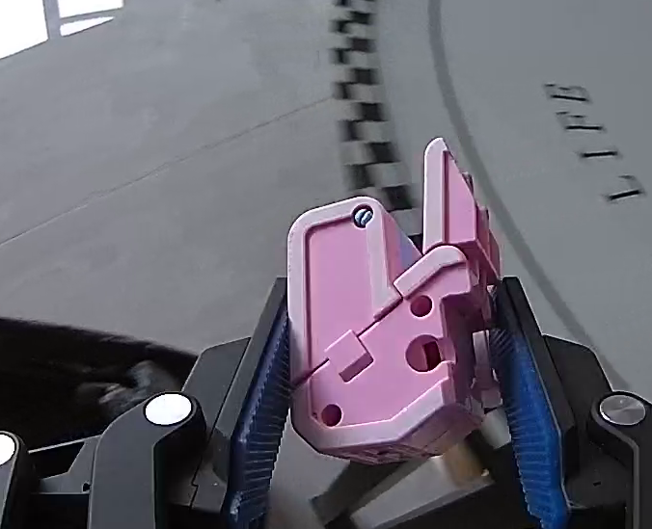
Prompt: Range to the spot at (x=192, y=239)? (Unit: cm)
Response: Approximately 69.4 centimeters

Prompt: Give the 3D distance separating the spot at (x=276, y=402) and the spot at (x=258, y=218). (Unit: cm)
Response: Approximately 63.9 centimeters

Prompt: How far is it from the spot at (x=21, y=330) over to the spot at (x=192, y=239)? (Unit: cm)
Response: Approximately 33.3 centimeters

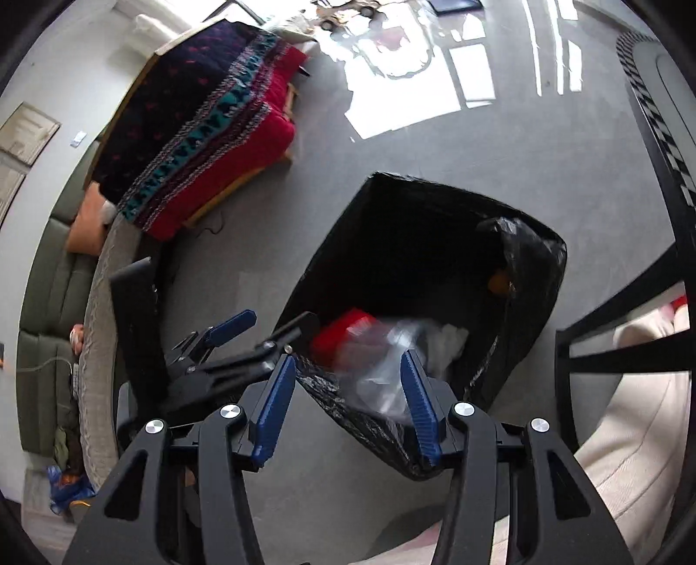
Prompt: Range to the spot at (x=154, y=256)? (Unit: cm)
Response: Approximately 117.6 centimeters

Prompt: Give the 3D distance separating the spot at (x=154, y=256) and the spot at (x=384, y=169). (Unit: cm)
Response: Approximately 127.2 centimeters

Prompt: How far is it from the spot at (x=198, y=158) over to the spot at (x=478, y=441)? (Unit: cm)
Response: Approximately 105.5 centimeters

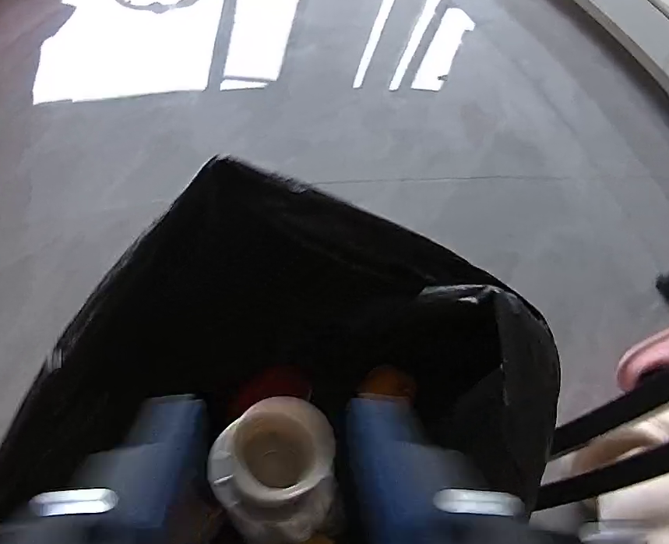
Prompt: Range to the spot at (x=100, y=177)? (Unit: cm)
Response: Approximately 59.3 centimeters

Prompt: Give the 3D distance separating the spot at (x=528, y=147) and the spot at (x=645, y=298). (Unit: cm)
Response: Approximately 39.6 centimeters

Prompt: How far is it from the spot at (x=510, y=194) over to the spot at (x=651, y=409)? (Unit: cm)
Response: Approximately 59.2 centimeters

